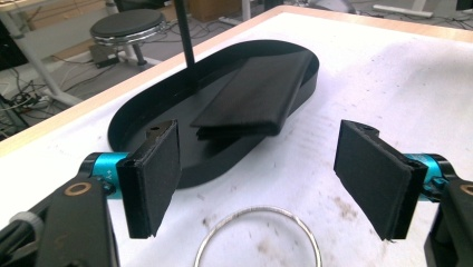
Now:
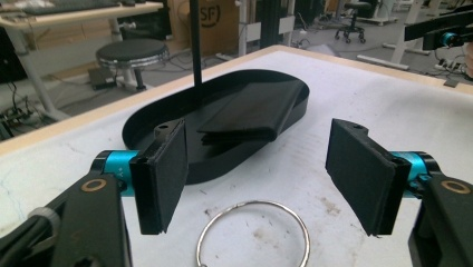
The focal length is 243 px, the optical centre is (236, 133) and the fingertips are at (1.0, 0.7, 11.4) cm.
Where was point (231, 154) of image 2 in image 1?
[229, 152]
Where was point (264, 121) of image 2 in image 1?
[266, 112]
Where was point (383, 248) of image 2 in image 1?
[407, 260]
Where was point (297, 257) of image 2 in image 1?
out of view
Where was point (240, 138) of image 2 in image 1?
[239, 133]
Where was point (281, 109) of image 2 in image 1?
[286, 93]
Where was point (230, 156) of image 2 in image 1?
[228, 153]
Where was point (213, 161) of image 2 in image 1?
[210, 161]
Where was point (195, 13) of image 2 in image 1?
out of view
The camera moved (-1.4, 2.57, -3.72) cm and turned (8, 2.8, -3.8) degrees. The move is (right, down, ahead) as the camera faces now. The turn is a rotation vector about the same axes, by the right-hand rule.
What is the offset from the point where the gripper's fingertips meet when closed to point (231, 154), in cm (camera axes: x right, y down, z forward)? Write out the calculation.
Match in image 1: (229, 152)
Lens distortion: small
With the camera's turn undone = (229, 152) rotated by (-8, -2.8, 3.8) degrees = (214, 186)
Disparity in y = 186 − 154 = 32 px
Pixels from centre = 186 − 133 = 53 px
Depth = (focal length × move down − pixels from centre × move ahead) / disparity = (243 × 2.57 − 53 × (-3.72)) / 32 = (624.51 − (-197.16)) / 32 = 821.67 / 32 = 25.7 cm
Right of the camera = (x − centre x) × depth / focal length = (231 − 236) × 25.7 / 243 = -0.5 cm
Down from the camera = (y − centre y) × depth / focal length = (154 − 133) × 25.7 / 243 = 2.2 cm
Offset = (right, down, depth) − fingertips = (-0.5, 2.2, 25.7) − (1.0, 0.7, 11.4) = (-1.5, 1.5, 14.3) cm
If I closed now, would that point be between the fingertips? no
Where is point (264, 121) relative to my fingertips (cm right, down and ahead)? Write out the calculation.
Match in image 1: (266, 112)
Lens distortion: small
With the camera's turn undone = (266, 112) rotated by (-8, -2.8, 3.8) degrees = (254, 148)
Disparity in y = 148 − 121 = 27 px
Pixels from centre = 148 − 133 = 15 px
Depth = (focal length × move down − pixels from centre × move ahead) / disparity = (243 × 2.57 − 15 × (-3.72)) / 27 = (624.51 − (-55.8)) / 27 = 680.31 / 27 = 25.2 cm
Right of the camera = (x − centre x) × depth / focal length = (264 − 236) × 25.2 / 243 = 2.9 cm
Down from the camera = (y − centre y) × depth / focal length = (121 − 133) × 25.2 / 243 = -1.2 cm
Offset = (right, down, depth) − fingertips = (2.9, -1.2, 25.2) − (1.0, 0.7, 11.4) = (1.9, -1.9, 13.8) cm
If I closed now, would that point be between the fingertips? no
